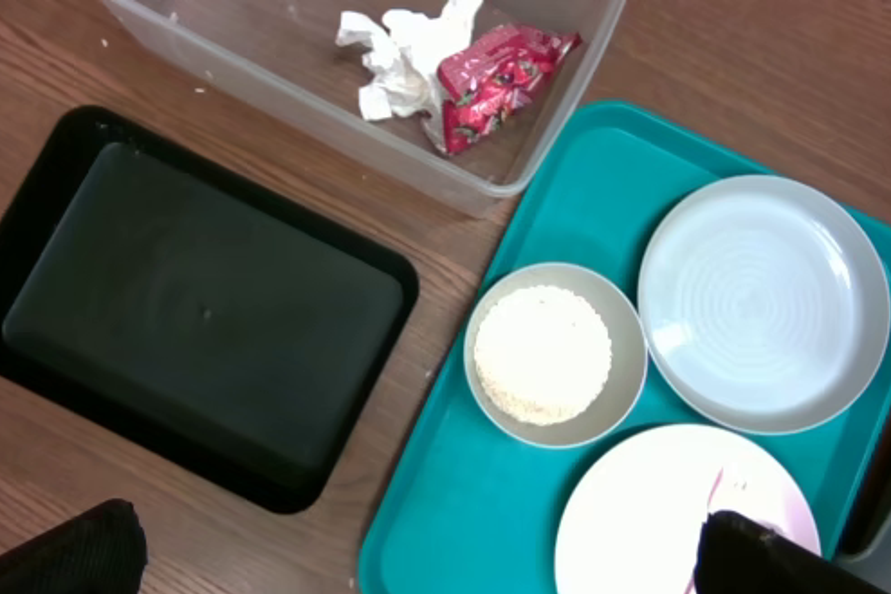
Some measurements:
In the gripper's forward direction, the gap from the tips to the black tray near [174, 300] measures 31.3 cm.
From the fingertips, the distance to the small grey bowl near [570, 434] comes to 32.0 cm.
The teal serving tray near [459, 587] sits 40.9 cm from the camera.
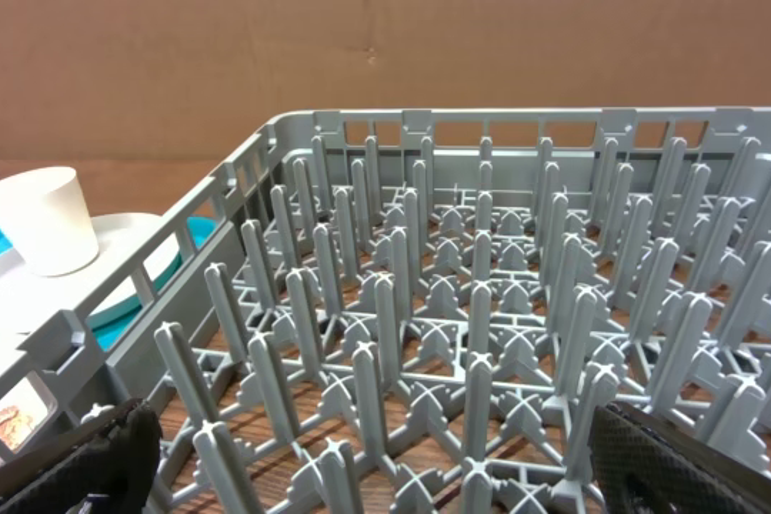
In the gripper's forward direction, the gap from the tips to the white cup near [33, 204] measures 29.8 cm.
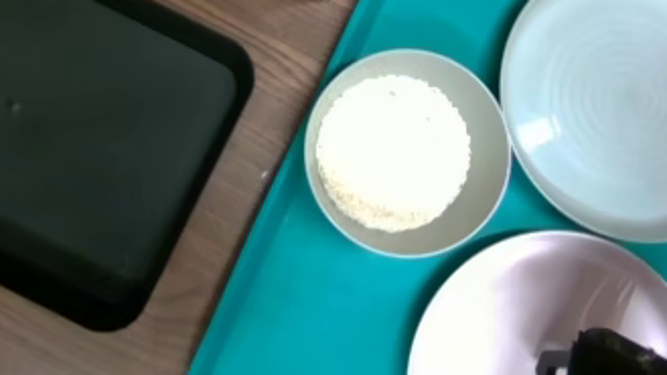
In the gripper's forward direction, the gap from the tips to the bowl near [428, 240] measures 25.4 cm.
